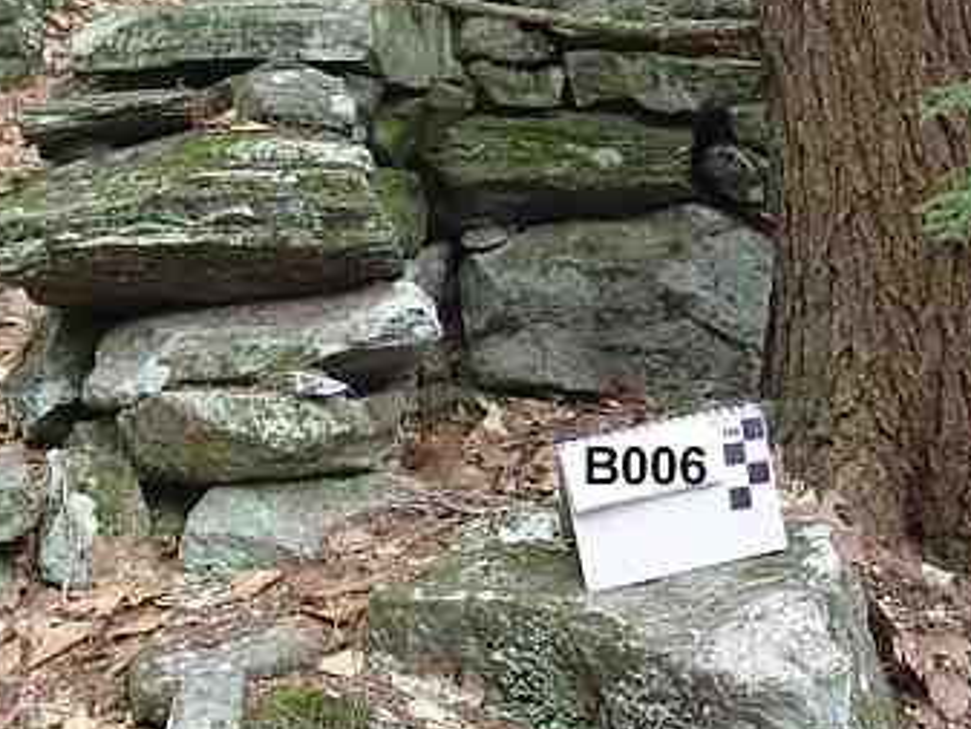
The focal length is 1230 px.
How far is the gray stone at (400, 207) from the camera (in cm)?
498.0
